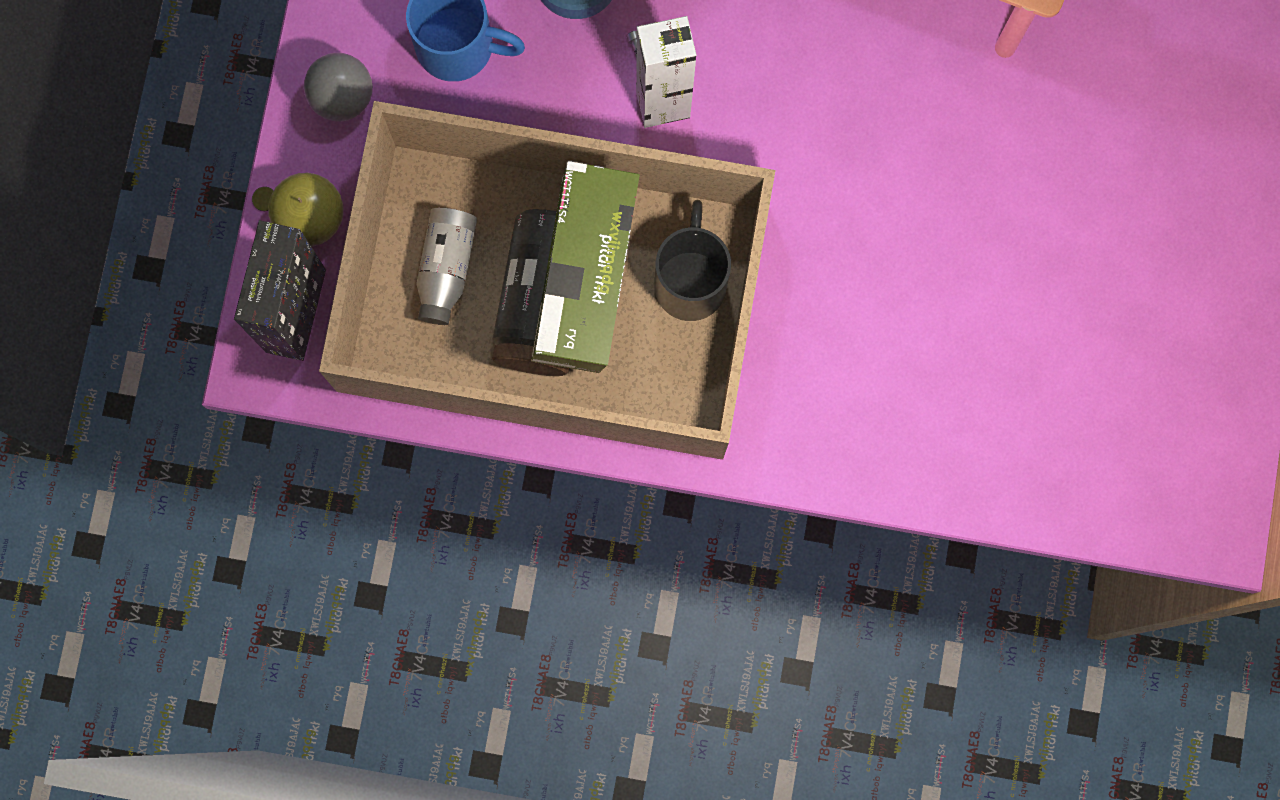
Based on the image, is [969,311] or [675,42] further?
[969,311]

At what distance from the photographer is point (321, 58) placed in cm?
206.5

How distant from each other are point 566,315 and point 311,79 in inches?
14.82

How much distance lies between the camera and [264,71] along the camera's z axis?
2927mm

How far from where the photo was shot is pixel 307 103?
2.11 m

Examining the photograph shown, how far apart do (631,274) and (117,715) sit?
1114mm

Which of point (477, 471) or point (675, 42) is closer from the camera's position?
point (675, 42)

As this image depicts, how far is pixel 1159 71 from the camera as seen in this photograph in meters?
2.12

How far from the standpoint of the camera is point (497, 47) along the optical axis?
2.10 metres

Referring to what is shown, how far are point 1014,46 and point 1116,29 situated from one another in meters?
0.12

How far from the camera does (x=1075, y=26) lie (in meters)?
2.13

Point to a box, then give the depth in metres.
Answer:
[280, 290], 1.908 metres

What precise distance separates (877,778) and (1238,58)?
110.0 cm

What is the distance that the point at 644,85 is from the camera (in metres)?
1.98

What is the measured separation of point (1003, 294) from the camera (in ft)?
6.85

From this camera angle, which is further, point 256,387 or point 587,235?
point 256,387

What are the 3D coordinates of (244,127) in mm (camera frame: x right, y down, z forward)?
(-540, -372, 2914)

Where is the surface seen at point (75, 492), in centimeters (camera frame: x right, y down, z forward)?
(-75.1, 12.3, 283.6)
